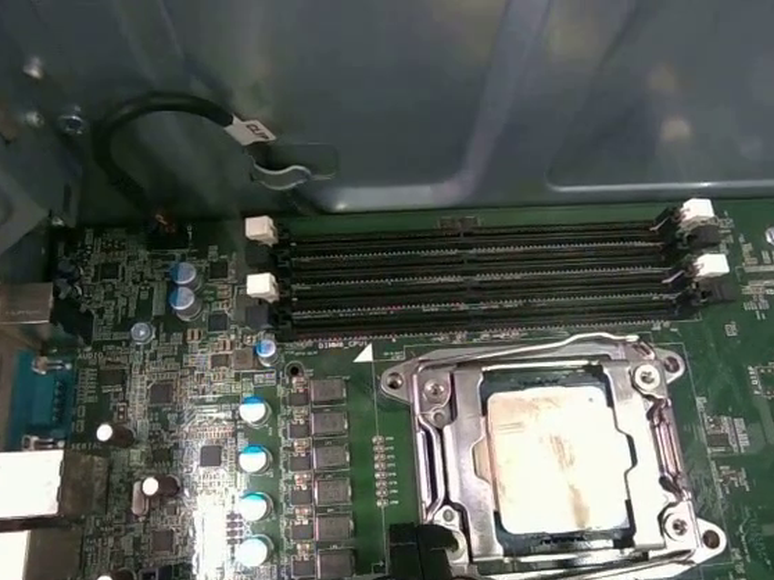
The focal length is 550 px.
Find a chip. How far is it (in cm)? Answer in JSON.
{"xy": [332, 491], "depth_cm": 16.3}
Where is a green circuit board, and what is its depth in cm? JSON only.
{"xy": [751, 398], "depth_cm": 18.4}
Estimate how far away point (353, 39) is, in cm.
13.1
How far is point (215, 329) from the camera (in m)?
0.18
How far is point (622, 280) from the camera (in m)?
0.19
